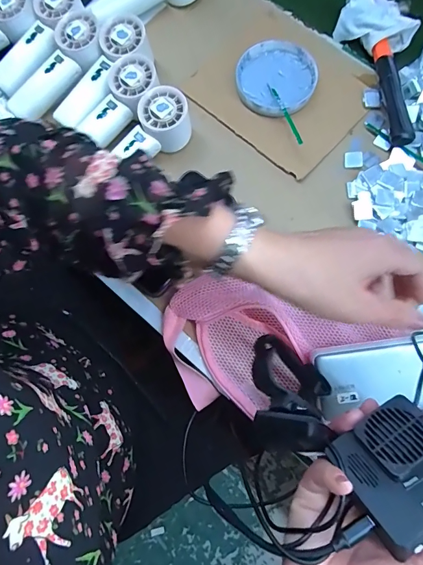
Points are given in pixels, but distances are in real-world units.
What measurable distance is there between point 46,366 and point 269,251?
250 millimetres

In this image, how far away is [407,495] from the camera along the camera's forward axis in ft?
0.767

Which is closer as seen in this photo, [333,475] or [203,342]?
[333,475]

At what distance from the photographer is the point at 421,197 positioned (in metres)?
0.437

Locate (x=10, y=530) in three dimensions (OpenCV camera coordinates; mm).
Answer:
(-109, 135, 198)

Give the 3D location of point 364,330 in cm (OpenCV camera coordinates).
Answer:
(15.6, 4.9, 37.3)

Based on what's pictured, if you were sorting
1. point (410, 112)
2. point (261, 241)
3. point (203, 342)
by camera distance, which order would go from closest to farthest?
point (261, 241)
point (203, 342)
point (410, 112)

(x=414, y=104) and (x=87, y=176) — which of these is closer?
(x=87, y=176)

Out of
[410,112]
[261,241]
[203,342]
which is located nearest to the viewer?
[261,241]

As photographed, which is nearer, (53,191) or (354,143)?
(53,191)

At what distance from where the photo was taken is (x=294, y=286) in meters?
0.237

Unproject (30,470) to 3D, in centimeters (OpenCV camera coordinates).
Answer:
(-10.5, 11.0, 21.2)

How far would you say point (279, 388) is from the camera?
0.305 meters

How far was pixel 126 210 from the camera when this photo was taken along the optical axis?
235 mm

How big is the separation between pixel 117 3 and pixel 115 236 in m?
0.413

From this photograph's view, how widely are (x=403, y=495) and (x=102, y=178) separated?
285mm

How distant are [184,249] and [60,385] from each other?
190 mm

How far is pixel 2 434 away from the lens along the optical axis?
0.201m

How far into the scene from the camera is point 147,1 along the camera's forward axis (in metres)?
0.492

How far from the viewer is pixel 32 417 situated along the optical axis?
223 millimetres

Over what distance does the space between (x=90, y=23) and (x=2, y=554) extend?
0.530m

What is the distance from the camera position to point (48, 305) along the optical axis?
0.465 metres

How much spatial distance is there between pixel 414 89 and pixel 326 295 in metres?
0.381
